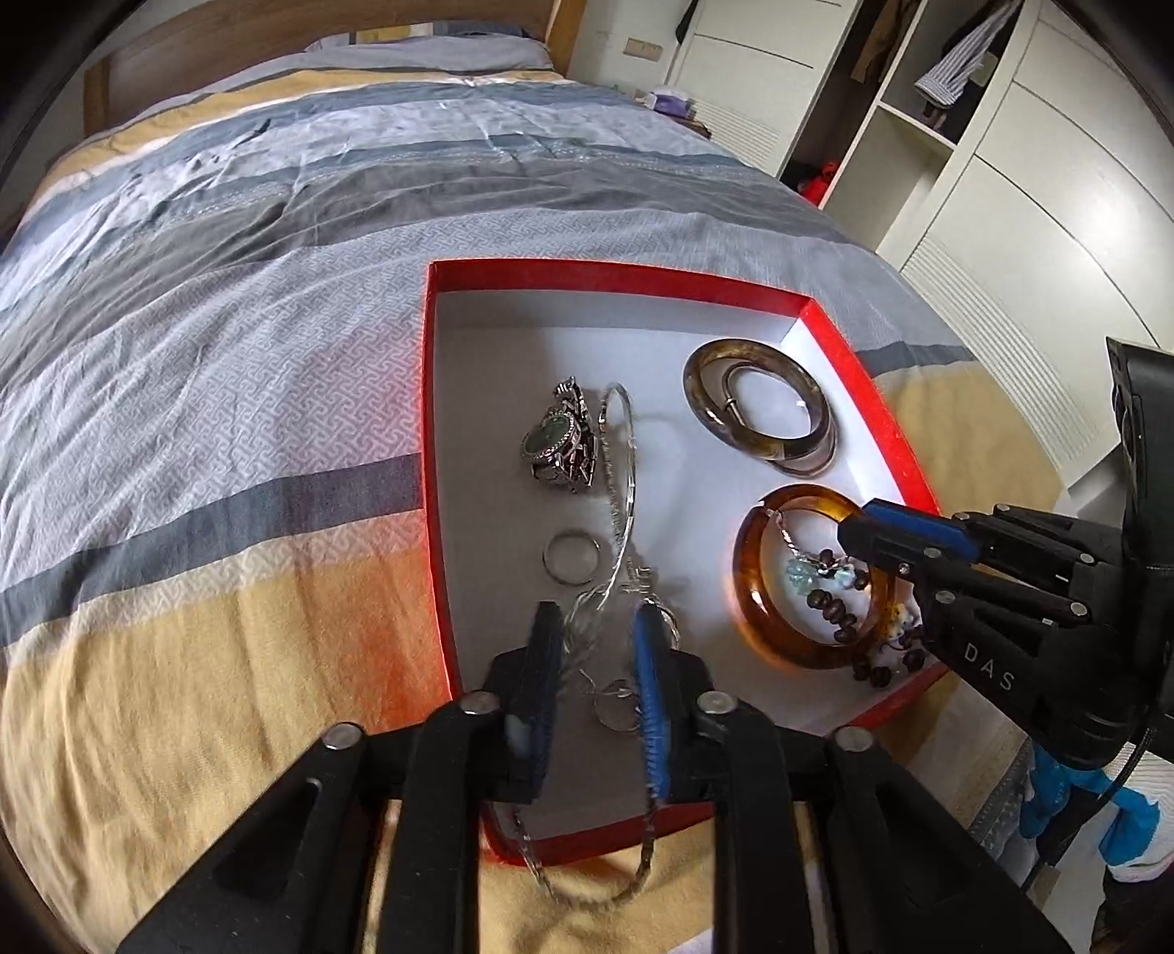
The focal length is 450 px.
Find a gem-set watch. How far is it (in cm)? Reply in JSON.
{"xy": [559, 439], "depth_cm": 16.1}
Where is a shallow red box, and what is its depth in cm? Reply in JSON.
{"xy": [430, 410], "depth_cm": 13.0}
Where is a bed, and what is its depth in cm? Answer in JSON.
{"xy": [219, 382], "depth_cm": 14.9}
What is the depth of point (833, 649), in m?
0.147
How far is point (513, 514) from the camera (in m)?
0.154
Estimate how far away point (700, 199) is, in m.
0.369
